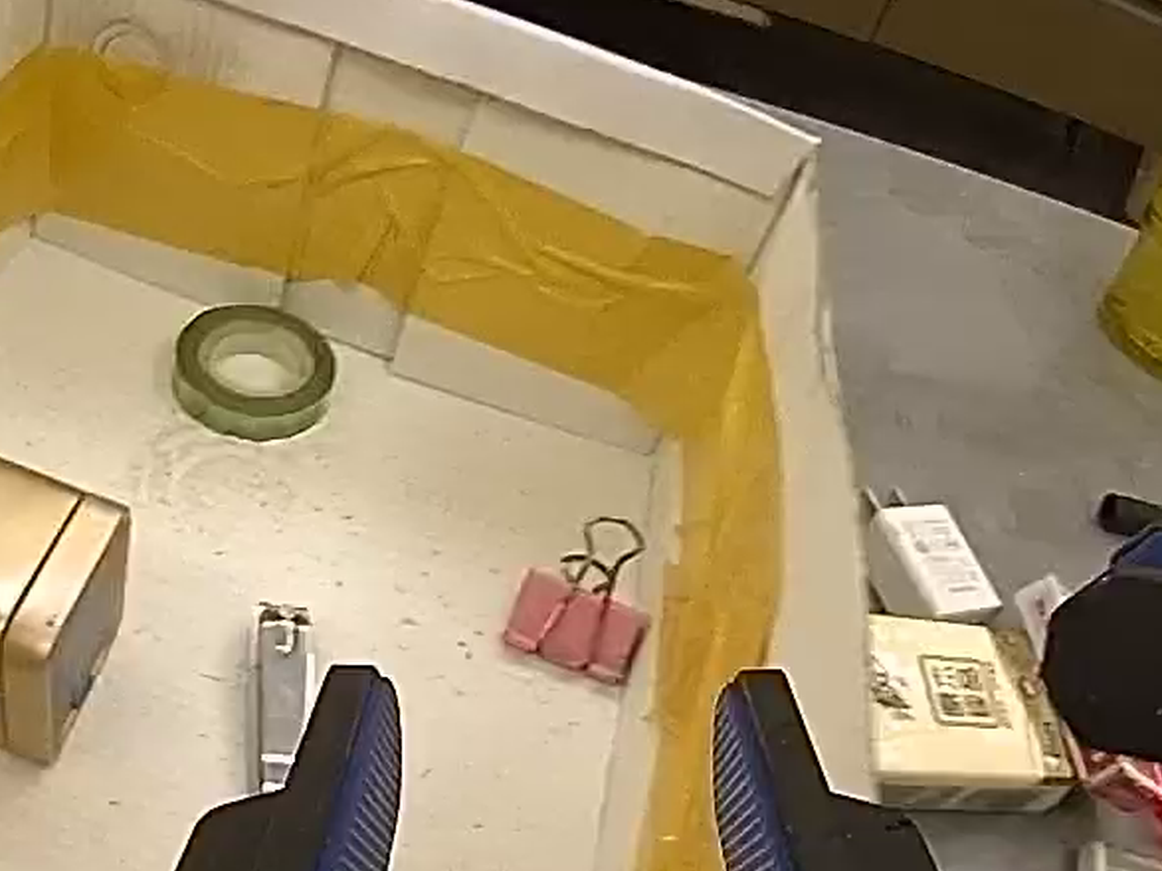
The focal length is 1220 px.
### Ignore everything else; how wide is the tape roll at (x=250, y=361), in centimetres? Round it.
5cm or so.

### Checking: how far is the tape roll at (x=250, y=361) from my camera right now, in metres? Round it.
Roughly 0.35m from the viewpoint.

